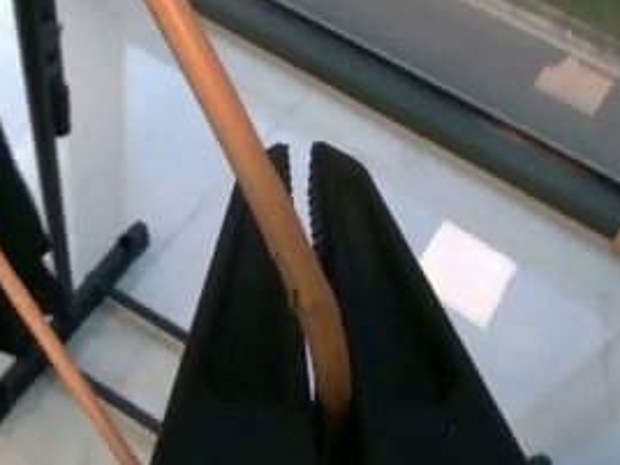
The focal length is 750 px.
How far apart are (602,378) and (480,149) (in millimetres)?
488

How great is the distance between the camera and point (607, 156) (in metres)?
1.506

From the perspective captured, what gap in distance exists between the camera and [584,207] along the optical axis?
153.6 cm

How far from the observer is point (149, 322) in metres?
1.242

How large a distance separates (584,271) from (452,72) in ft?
1.540

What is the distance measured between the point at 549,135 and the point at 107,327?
936 mm

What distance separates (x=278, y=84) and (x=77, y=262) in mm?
606

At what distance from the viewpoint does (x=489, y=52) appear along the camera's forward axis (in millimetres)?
1461

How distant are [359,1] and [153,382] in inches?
33.61

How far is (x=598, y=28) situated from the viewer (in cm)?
133.4

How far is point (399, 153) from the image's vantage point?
1576 mm

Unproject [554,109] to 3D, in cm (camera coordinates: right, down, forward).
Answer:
(47.1, -24.0, 148.7)

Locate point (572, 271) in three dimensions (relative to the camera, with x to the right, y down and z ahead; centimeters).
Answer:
(50.8, 7.4, 151.4)

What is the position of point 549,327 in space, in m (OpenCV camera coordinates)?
(0.436, 0.172, 1.430)

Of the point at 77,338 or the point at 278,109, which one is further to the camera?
the point at 278,109

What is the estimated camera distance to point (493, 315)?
1.413 m

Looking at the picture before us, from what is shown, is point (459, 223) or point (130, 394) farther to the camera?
point (459, 223)

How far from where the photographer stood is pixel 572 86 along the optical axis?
1.433 meters

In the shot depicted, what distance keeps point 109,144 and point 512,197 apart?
822 mm

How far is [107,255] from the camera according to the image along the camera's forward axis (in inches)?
49.28
